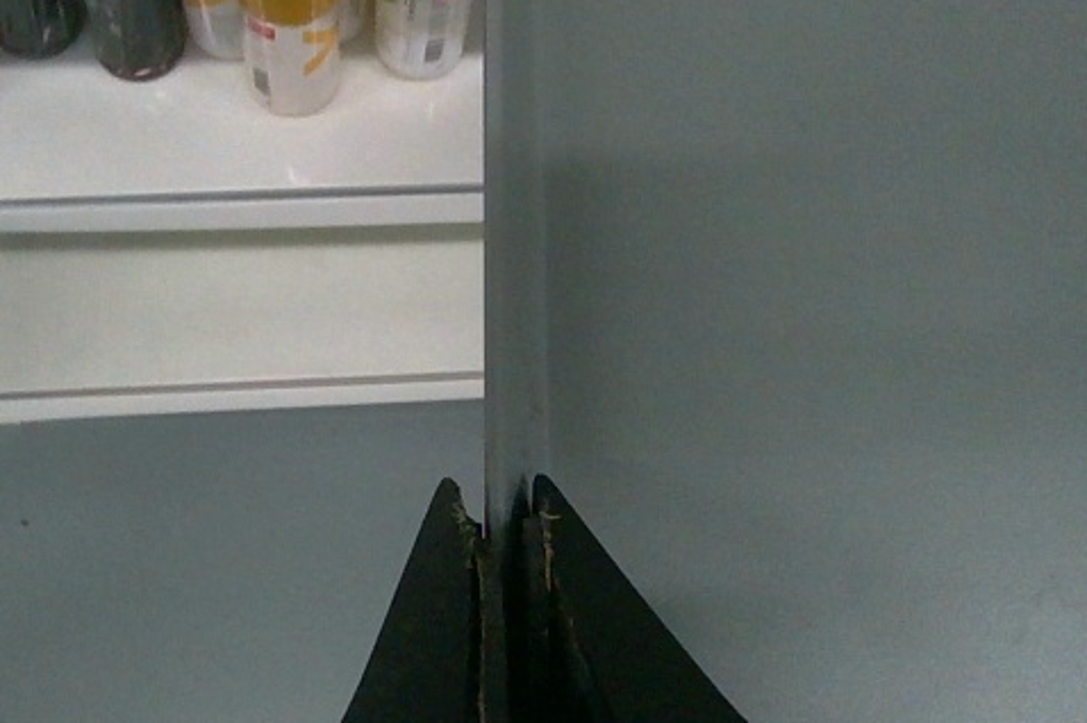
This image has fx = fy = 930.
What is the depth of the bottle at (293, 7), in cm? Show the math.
True span: about 6.0 cm
Edge pixels: (243, 12), (338, 3)
Span in the image = sqrt((338 - 243)^2 + (12 - 3)^2) = 95 px
Depth = focal length * true span / span in the image = 930 * 6.0 / 95 = 58.7 cm
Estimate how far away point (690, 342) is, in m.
0.11
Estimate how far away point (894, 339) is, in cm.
11.7
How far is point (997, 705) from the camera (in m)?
0.10
